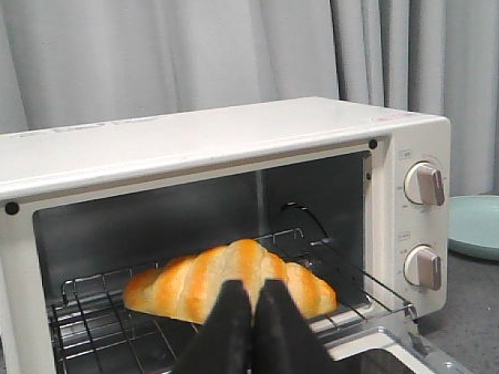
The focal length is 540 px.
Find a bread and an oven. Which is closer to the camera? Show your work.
Bread: pixel (182, 290), depth ≈ 40.7 cm
Oven: pixel (336, 185), depth ≈ 49.5 cm
Comparison: 40.7 < 49.5
Closer to the camera: bread
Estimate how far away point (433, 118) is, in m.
0.44
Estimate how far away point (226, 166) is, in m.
0.38
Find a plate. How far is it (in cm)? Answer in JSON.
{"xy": [491, 227], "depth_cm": 73.0}
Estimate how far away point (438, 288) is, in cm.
45.9
